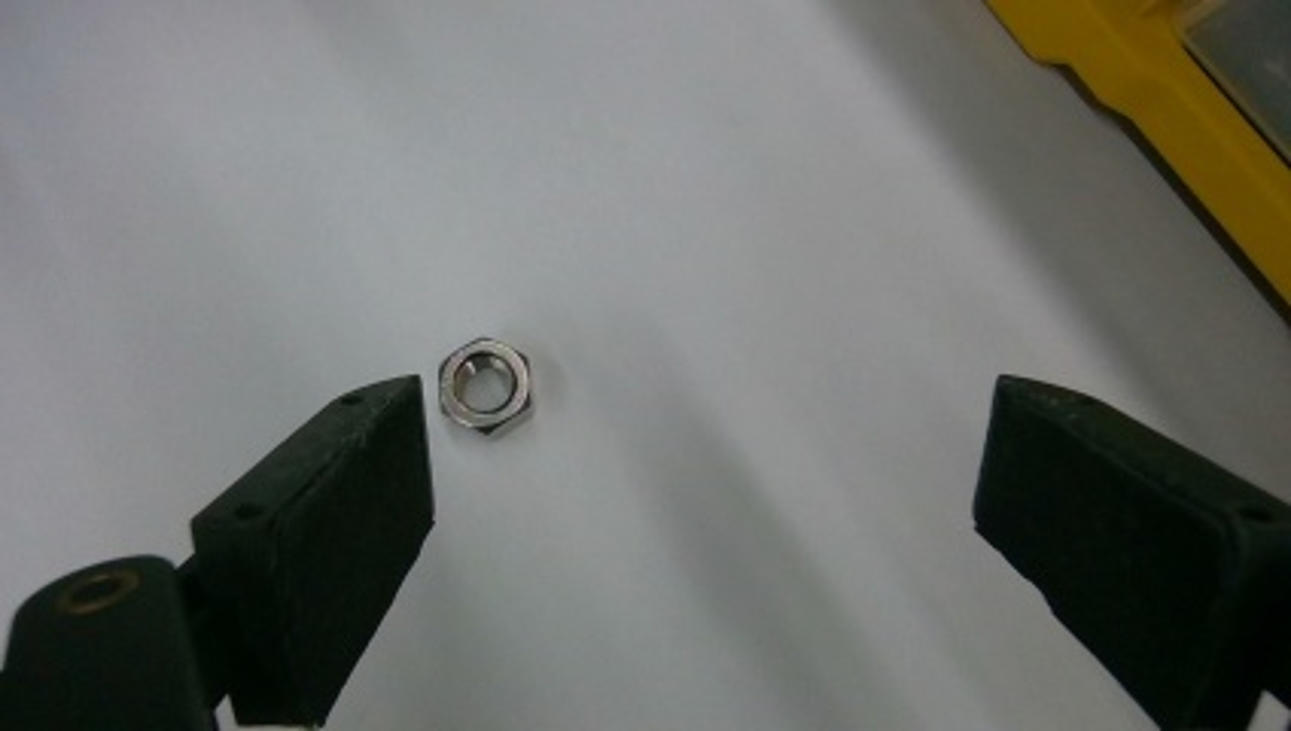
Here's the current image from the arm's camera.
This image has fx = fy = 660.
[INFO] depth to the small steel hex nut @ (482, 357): 6.3 inches
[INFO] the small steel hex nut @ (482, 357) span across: 0.8 inches
